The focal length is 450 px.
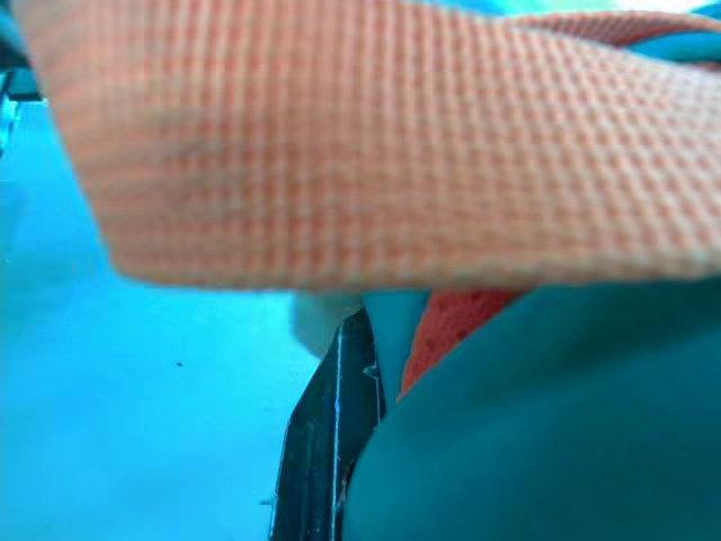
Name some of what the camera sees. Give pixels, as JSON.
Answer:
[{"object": "orange strap", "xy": [372, 147]}]

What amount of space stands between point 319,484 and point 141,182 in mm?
45

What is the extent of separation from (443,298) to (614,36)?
0.140 feet

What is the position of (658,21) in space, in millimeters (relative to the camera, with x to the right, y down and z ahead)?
(42, -34, 60)

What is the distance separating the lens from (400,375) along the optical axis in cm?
6.6

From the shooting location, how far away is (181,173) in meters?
0.047

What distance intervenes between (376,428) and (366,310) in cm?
2.2

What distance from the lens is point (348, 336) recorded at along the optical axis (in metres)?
0.078

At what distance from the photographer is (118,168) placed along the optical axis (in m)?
0.049

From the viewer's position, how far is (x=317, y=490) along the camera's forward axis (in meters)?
0.061

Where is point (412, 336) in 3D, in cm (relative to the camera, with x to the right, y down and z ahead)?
(0.9, 1.0, 6.5)

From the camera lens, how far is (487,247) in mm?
45

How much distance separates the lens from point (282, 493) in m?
0.065

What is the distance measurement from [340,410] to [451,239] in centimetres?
3.4

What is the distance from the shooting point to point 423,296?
6.4 centimetres
